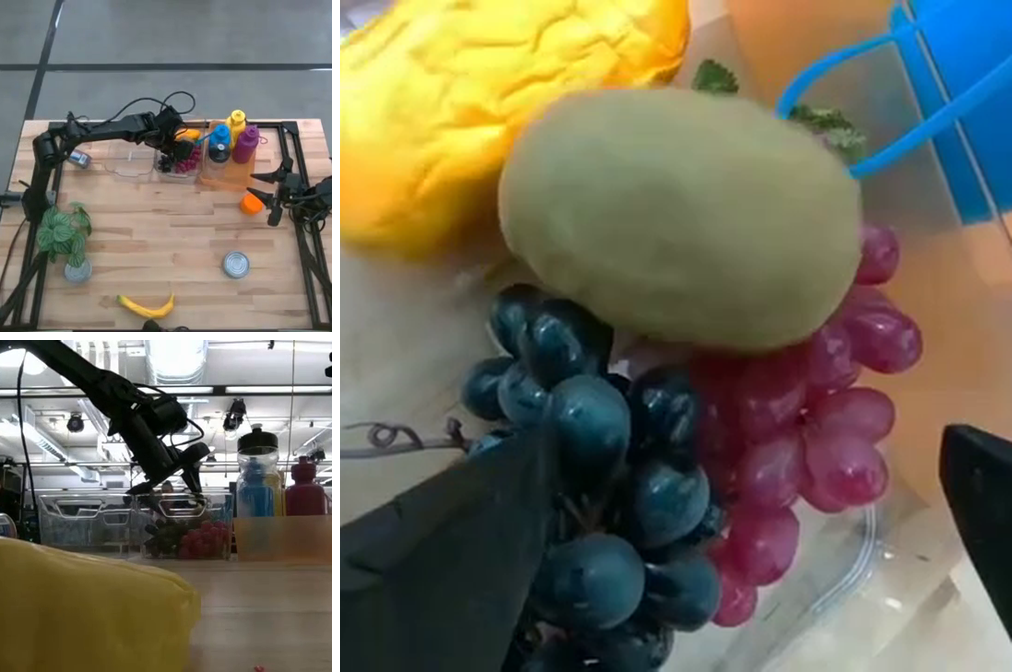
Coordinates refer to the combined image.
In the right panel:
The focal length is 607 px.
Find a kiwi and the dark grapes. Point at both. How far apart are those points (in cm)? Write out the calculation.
Kiwi: at (678, 213), depth ~ 10.6 cm
Dark grapes: at (593, 487), depth ~ 11.3 cm
Offset across the image ~ 5.2 cm
Depth offset = 11.3 - 10.6 = 0.7 cm
Total distance = sqrt(offset across the image**2 + depth offset**2) = sqrt(5.2**2 + 0.7**2) = 5.2 cm
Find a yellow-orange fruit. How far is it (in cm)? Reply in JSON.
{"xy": [469, 103], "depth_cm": 12.6}
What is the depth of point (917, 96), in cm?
15.3
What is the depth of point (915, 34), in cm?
15.1
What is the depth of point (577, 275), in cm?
11.4
